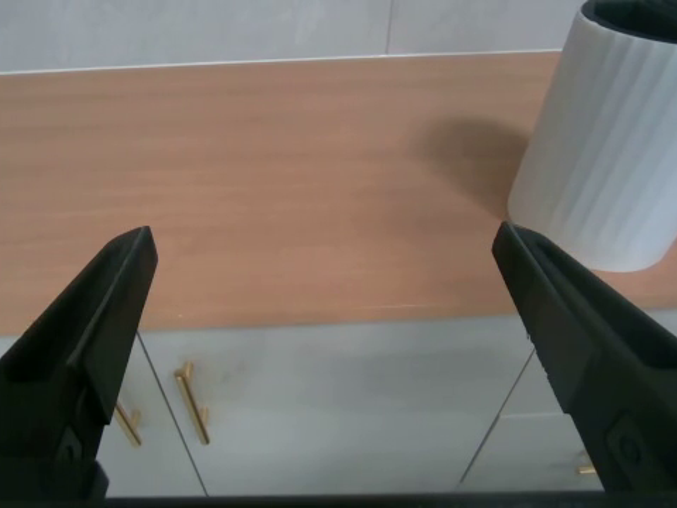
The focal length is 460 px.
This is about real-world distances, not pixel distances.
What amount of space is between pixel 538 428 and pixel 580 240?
0.355 meters

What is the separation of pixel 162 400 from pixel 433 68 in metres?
0.709

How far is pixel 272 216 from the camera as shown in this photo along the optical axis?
0.503 m

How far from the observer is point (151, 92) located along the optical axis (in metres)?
0.731

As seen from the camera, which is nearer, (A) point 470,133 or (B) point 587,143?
(B) point 587,143

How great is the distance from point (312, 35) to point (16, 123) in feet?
1.676

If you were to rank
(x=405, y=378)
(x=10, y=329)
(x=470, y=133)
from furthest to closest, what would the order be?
(x=470, y=133) > (x=405, y=378) > (x=10, y=329)

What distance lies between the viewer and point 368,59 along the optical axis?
2.825ft

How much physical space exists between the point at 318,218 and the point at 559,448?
22.24 inches

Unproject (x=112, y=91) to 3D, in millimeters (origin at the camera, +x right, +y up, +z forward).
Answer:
(-380, 274, 731)

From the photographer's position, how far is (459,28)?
0.850m

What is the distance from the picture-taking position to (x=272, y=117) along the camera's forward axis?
67.8 cm

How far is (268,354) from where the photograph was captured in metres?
0.441

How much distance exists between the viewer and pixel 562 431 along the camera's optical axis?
69.6 cm

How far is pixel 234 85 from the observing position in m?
0.760

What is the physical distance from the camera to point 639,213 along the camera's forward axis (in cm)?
41.5

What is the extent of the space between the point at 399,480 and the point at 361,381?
38.4cm

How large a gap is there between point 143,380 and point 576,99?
0.480m

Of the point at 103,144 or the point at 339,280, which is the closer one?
the point at 339,280

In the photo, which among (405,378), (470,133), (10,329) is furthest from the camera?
(470,133)

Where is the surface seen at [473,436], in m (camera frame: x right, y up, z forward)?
(0.192, -0.264, 0.673)

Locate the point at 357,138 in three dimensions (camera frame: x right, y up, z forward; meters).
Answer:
(0.024, 0.158, 0.638)

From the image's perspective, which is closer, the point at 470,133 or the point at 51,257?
the point at 51,257
